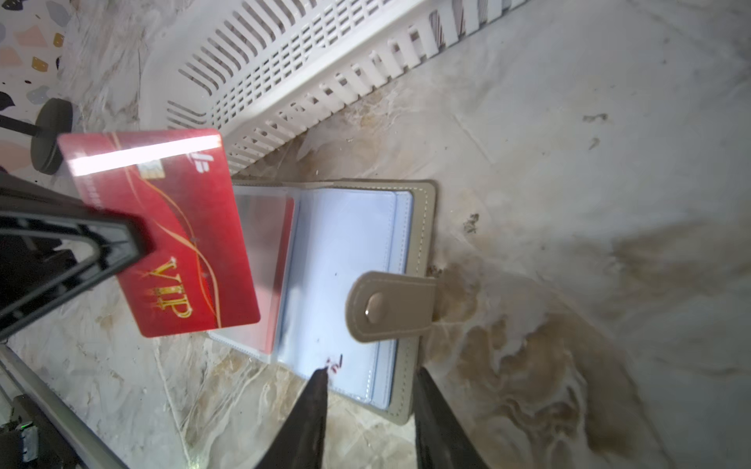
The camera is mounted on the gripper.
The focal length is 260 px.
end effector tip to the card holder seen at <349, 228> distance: 7 centimeters
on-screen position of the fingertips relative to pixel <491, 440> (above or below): above
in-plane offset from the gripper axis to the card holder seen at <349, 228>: left: 1 centimeter, then up: 3 centimeters
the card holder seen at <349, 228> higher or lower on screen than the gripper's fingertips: higher
